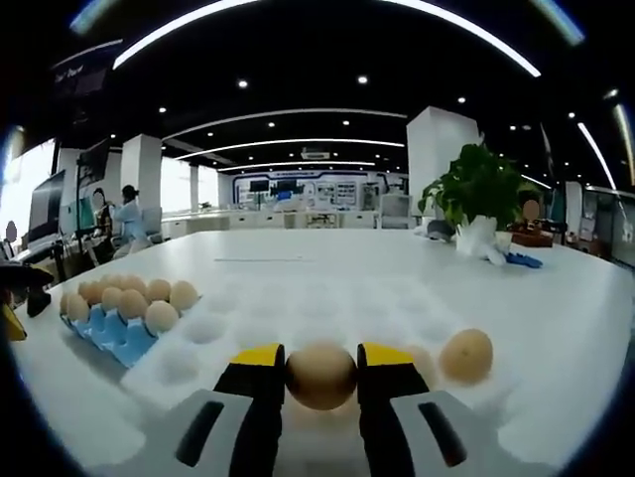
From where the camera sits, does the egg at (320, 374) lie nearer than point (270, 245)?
Yes.
